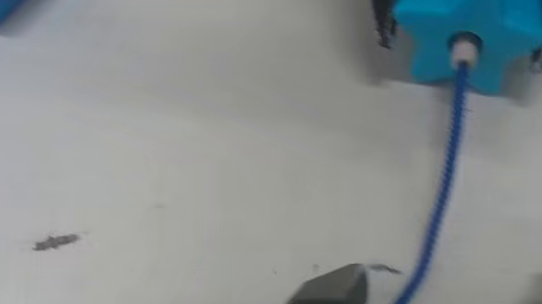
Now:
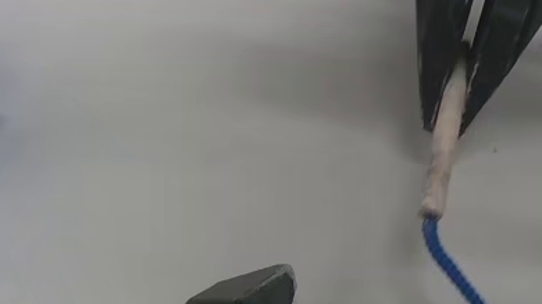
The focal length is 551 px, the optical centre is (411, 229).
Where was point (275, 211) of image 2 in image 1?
[319, 67]
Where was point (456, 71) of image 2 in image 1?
moved
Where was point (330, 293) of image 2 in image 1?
[359, 141]
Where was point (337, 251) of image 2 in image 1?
[371, 106]
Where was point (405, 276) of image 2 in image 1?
[432, 135]
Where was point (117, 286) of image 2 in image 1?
[169, 114]
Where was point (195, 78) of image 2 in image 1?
out of view
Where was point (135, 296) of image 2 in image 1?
[184, 123]
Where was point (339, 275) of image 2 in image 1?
[370, 127]
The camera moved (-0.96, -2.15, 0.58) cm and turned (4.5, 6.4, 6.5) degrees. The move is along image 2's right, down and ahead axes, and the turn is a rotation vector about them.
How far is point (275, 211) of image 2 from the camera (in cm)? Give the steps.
Match in image 1: (319, 67)
Lens distortion: small
With the camera's turn undone = (319, 67) rotated by (-4.5, -6.4, -6.5) degrees = (241, 124)
Shift in y = 124 - 211 = -87 px
Pixels from centre = 124 - 229 = -105 px
Depth = (focal length * move down - pixels from centre * move ahead) / shift = (551 * (-2.15) - (-105) * 0.58) / (-87) = (-1184.65 - (-60.9)) / (-87) = -1123.75 / (-87) = 12.9 cm
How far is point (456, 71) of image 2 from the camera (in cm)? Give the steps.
Match in image 1: it moved, so can't triangulate
Depth ~ 11.9 cm
